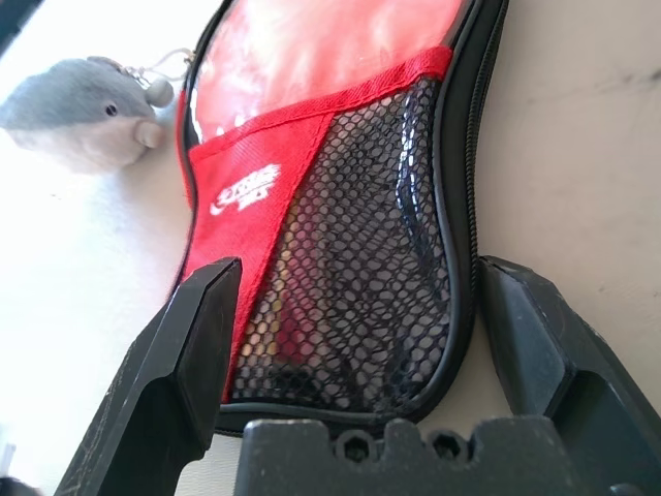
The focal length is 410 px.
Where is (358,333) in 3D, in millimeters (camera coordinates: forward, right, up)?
(119, 10, -25)

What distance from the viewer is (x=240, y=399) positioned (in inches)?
4.95

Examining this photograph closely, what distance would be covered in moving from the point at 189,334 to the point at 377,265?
0.062 meters

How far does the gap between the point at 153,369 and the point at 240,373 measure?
0.184 feet

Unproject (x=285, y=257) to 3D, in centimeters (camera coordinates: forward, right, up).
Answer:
(13.7, -1.3, -0.3)

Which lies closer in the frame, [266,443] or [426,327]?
[266,443]

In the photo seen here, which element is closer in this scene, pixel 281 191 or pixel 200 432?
pixel 200 432

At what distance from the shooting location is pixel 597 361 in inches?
2.94

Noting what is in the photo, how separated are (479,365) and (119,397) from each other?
9.6 centimetres

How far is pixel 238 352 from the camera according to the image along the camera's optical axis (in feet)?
0.433

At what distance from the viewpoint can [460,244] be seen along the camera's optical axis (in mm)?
116

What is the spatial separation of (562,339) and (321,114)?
118mm

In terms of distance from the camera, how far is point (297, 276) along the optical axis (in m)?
0.132

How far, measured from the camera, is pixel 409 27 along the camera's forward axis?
16.0cm

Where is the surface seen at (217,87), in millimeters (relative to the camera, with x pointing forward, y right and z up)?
(210, -56, 83)

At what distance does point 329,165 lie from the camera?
5.79 inches

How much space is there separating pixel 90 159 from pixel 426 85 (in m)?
0.195

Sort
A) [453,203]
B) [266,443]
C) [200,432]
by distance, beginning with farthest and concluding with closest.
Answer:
[453,203]
[200,432]
[266,443]

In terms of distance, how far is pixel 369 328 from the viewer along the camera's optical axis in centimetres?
11.8

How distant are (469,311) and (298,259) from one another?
5.5cm

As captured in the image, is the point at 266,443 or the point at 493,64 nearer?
the point at 266,443

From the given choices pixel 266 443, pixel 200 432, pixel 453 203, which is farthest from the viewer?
pixel 453 203

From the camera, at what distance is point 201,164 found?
194 mm
